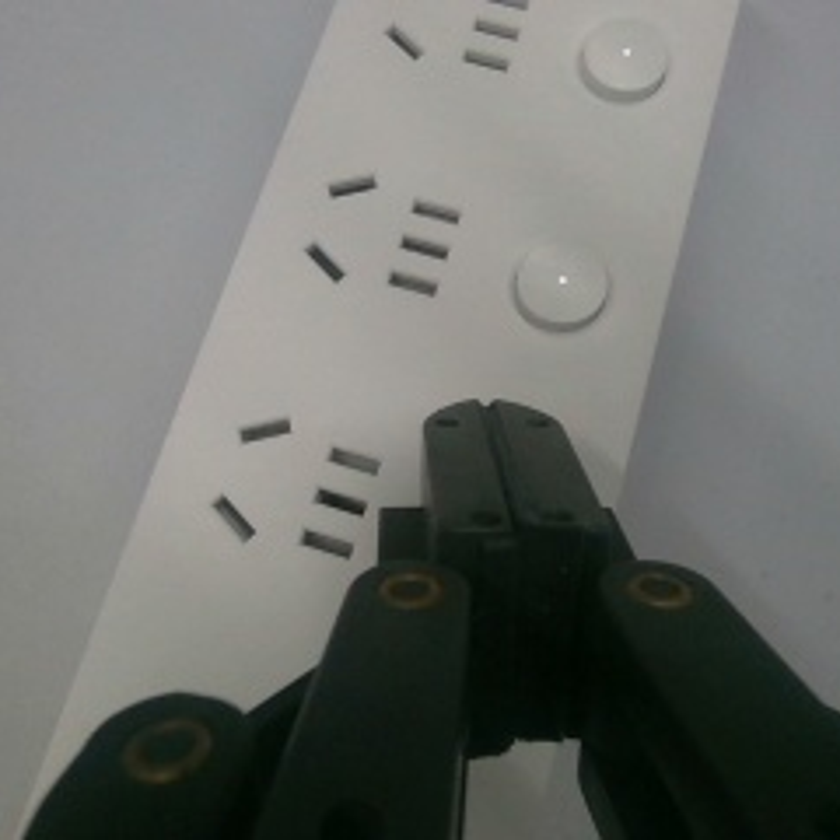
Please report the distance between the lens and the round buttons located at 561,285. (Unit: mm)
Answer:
116
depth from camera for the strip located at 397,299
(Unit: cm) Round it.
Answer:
12
